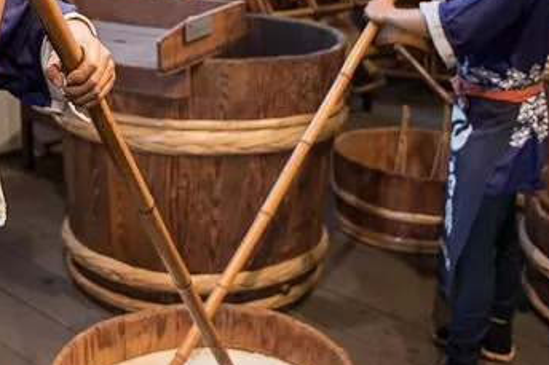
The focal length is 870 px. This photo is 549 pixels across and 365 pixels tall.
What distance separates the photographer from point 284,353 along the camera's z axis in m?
2.39

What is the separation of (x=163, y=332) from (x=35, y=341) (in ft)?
2.95

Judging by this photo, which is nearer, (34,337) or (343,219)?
(34,337)

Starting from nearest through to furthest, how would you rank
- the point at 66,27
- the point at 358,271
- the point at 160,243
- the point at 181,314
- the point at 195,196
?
the point at 66,27 → the point at 160,243 → the point at 181,314 → the point at 195,196 → the point at 358,271

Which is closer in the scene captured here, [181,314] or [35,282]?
[181,314]

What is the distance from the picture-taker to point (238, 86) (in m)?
2.95

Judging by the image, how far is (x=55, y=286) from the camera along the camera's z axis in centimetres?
348

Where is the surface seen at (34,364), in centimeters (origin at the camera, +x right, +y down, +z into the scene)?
(-82, 62, 295)

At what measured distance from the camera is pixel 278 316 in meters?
2.38

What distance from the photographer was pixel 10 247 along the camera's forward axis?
12.4ft

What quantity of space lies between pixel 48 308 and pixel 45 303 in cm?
4

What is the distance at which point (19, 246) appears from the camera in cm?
381

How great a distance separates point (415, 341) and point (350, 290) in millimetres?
438

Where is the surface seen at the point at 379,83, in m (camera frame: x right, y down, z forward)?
(0.76, -0.72, 6.38)

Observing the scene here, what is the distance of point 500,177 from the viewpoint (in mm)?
2760

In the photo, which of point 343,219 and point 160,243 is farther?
point 343,219

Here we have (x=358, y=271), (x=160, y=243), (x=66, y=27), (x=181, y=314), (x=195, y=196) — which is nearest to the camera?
(x=66, y=27)

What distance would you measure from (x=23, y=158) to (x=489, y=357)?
2728 mm

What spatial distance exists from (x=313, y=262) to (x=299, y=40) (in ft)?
3.35

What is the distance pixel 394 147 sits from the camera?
4.70 metres

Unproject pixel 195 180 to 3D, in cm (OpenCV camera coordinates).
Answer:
(-28, -1, 302)

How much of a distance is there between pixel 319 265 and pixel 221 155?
2.68 ft

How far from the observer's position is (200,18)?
2.90m
